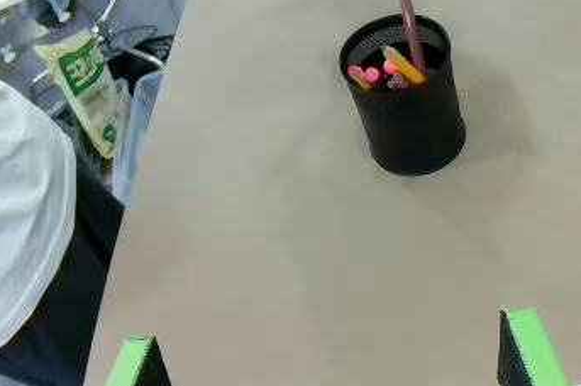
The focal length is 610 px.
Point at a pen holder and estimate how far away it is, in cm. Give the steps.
Location: (415, 131)
Endpoints: (359, 112), (453, 78)
Apparent size = sqrt((453 - 359)**2 + (112 - 78)**2) = 100 px
Real size ~ 7.3 cm
Distance = focal length * real size / apparent size = 610 * 7.3 / 100 = 44.5 cm
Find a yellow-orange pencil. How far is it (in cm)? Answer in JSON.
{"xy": [393, 55], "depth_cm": 41.6}
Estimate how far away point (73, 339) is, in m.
0.72
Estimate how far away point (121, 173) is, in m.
1.72
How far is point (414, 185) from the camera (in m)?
0.49
